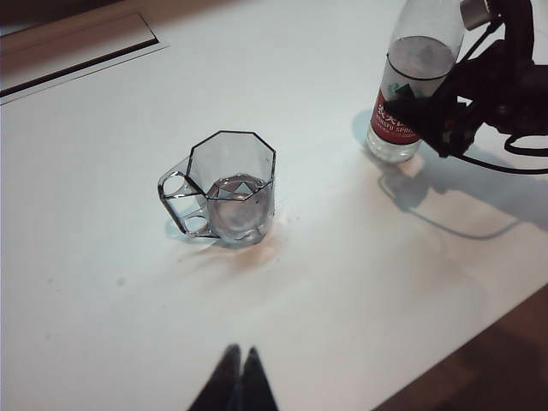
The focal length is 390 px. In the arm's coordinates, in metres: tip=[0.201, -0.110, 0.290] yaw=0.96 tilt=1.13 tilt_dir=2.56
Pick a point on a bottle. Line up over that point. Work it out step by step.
Bottle: at (393, 131)
Spot straight below the gripper: below the image
Gap right in the image ≈ 0.119 m
Gap up in the image ≈ 0.294 m
Image right, in the arm's axes = (cos(yaw), sin(yaw)) = (cos(0.96), sin(0.96)) = (0.574, 0.819)
Image up, in the arm's axes = (-sin(yaw), cos(yaw)) = (-0.819, 0.574)
Move = gap right * image right + gap up * image up = 0.119 * (0.574, 0.819) + 0.294 * (-0.819, 0.574) = (-0.172, 0.266) m
Target = tip + move = (0.201, -0.110) + (-0.172, 0.266) = (0.029, 0.156) m
Length of the move = sqrt((-0.172)^2 + 0.266^2) = 0.317 m
Lined up already (within 0.02 m)? 0.317 >= 0.02, so no
